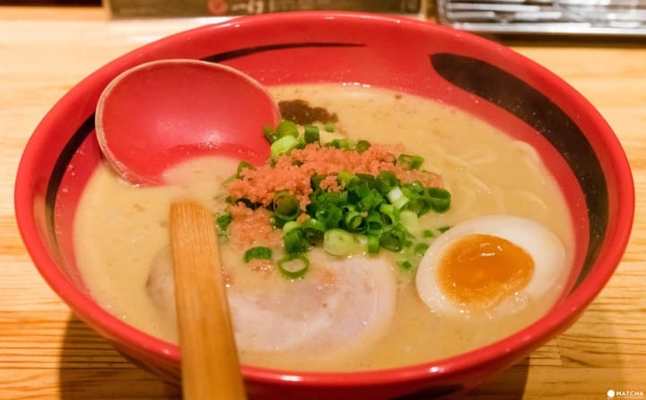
[request] Depth estimate for the bowl rim at 342,380, please. Answer in meters.
[reply] 0.290 m
[request] how about the egg white at 512,233, is it farther than 0.88 m from the camera
Write 1 for yes and 0 for no.
[reply] 0
[request] Depth estimate for the red plastic ladle at 180,117, please. Answer in meters.
[reply] 0.425 m
[request] How far does the bowl rim at 342,380 sit from the red plastic ladle at 180,117, in meters?
[reply] 0.170 m
[request] Please report the distance between the lens and the soft-boiled egg half at 491,267. Answer in meters.
[reply] 0.359 m
[request] How far is it from the spot at 11,111 over to the soft-boiled egg half at 491,267, in meters?
[reply] 0.245 m
